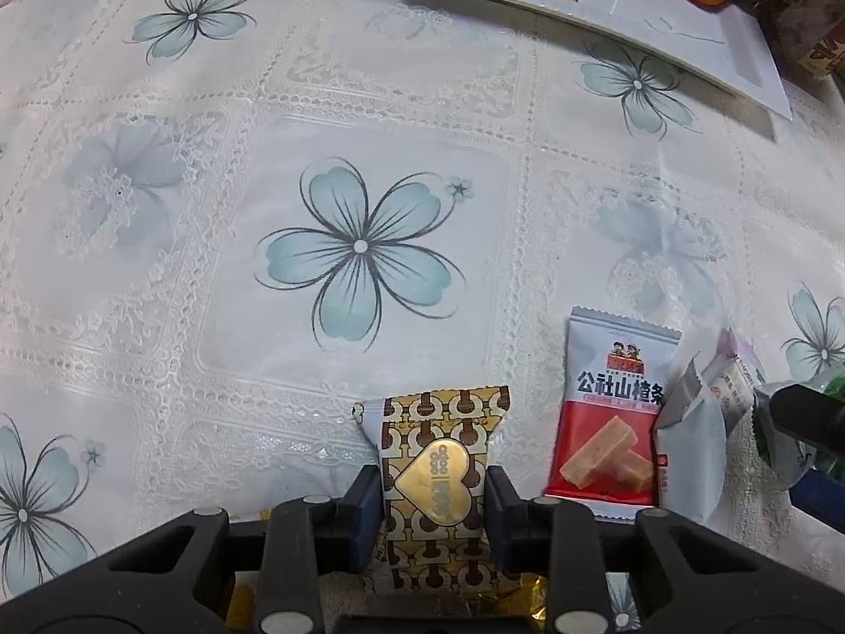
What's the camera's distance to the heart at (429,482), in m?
0.146
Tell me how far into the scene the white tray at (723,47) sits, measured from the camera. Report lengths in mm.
254
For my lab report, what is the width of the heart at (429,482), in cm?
2.2
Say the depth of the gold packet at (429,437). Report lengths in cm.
15.1
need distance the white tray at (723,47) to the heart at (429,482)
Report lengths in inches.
13.5
